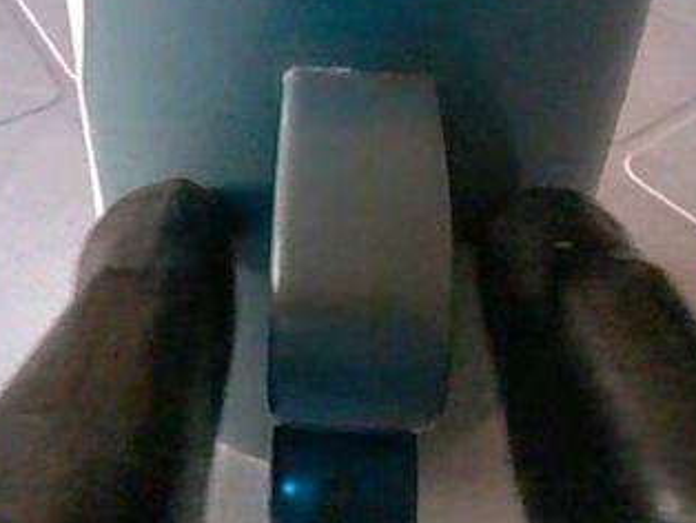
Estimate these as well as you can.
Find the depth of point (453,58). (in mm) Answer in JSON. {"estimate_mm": 89}
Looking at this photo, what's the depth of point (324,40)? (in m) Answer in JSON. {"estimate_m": 0.086}
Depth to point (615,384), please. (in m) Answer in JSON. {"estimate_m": 0.067}
